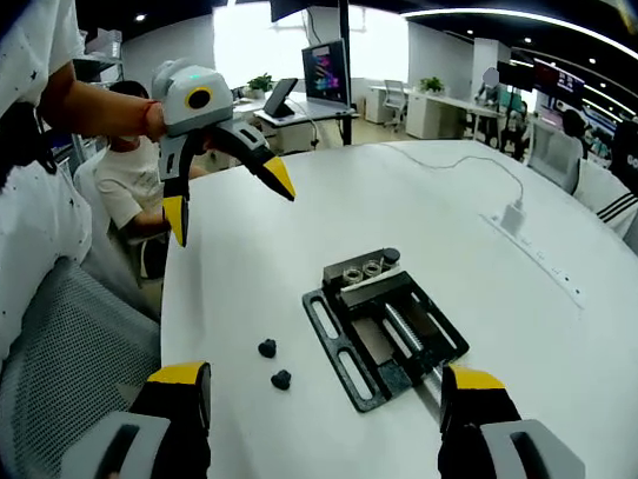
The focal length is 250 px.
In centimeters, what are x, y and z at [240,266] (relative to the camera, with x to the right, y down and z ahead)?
(-11.1, 3.8, 34.1)

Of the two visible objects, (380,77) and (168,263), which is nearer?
(168,263)

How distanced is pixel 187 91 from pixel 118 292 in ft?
0.869

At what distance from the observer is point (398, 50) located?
3.551 metres

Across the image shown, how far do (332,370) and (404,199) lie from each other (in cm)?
36.5

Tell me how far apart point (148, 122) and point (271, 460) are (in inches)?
15.50

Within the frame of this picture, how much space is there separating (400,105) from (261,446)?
4.180 m

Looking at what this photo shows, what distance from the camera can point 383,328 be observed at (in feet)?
0.748

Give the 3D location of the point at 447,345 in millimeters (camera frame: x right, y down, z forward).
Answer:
(126, 102, 205)

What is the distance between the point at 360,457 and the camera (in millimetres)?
149

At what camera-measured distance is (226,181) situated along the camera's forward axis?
58.2 centimetres

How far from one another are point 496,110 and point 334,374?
13.465 feet

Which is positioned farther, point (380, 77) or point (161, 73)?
point (380, 77)

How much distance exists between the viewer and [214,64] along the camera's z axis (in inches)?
123.51

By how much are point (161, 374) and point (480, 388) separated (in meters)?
0.137

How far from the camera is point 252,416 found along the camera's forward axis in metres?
0.181

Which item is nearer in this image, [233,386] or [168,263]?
[233,386]

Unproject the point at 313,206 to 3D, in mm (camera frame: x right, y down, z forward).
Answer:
(-10, -61, 461)

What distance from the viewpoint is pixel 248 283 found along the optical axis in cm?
31.5

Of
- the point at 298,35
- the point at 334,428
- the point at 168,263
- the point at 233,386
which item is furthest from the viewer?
the point at 298,35

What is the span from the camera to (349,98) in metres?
0.709

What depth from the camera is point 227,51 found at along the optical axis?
3064 millimetres

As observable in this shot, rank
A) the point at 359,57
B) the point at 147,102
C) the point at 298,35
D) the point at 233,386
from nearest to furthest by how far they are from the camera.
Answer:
the point at 233,386 → the point at 147,102 → the point at 298,35 → the point at 359,57
